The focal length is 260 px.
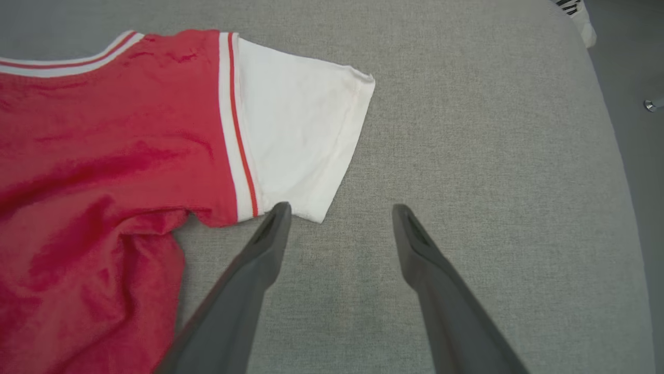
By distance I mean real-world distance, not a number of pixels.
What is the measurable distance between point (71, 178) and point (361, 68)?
0.24 metres

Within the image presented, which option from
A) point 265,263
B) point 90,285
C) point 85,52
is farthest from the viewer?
point 85,52

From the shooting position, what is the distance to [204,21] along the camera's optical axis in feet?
0.77

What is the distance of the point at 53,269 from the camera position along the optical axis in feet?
0.49

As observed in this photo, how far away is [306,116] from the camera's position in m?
0.21

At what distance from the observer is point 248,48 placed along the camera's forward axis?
225 millimetres

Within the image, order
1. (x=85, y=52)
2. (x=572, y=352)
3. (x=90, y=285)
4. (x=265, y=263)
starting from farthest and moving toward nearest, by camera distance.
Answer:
(x=85, y=52)
(x=572, y=352)
(x=90, y=285)
(x=265, y=263)

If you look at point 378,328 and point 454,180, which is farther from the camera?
point 454,180

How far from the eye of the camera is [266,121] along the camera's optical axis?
8.08 inches

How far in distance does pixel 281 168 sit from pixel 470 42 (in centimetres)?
21.8

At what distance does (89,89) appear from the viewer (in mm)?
199

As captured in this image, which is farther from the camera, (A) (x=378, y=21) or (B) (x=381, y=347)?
(A) (x=378, y=21)

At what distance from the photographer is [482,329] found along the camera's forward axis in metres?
0.06

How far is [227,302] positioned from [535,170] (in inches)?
9.89

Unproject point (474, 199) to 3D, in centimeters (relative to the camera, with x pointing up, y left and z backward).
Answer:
(-1.1, -11.3, -20.1)

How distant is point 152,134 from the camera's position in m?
0.19

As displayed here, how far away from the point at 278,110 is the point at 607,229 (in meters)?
0.29

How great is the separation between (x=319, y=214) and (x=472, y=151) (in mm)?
137

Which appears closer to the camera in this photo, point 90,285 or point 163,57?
point 90,285

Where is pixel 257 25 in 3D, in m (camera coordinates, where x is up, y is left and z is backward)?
(0.150, 0.070, -0.235)

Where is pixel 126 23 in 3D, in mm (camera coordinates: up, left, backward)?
(154, 194, -230)

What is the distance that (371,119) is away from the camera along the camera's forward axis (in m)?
0.21

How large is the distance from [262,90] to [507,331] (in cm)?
26.5
